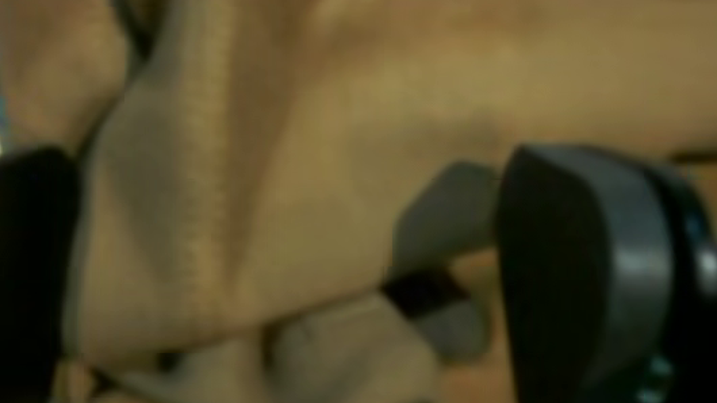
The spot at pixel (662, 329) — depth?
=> about 7.7 centimetres
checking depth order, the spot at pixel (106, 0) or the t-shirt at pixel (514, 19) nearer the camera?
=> the spot at pixel (106, 0)
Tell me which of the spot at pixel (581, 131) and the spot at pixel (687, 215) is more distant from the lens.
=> the spot at pixel (581, 131)
